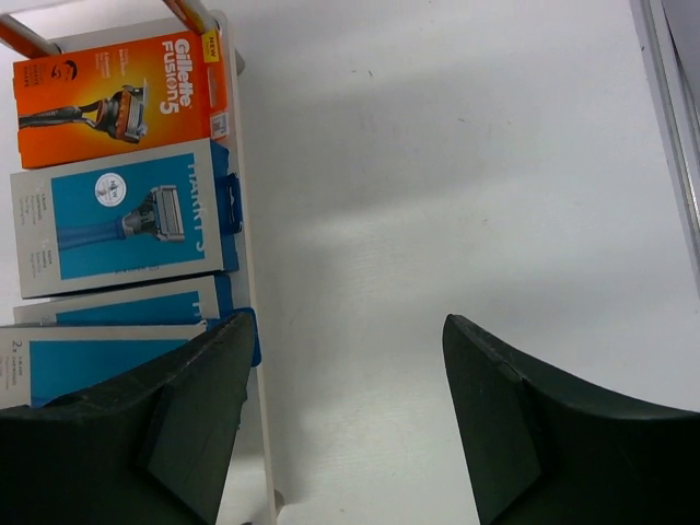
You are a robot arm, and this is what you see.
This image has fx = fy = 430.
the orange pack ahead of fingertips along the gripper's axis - 27.1 centimeters
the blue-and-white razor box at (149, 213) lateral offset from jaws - left by 16.4 centimeters
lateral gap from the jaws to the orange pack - left by 18.4 centimeters
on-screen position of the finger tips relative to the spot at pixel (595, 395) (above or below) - above
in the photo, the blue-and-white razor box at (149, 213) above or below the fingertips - above
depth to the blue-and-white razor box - 36.0 centimeters
